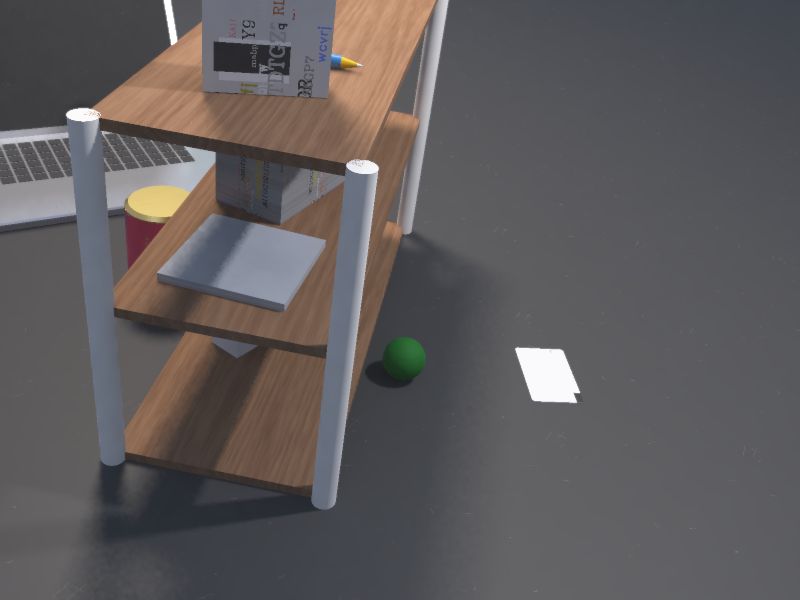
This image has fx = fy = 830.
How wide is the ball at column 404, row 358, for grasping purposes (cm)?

4.1cm

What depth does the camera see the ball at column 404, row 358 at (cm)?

80.7cm

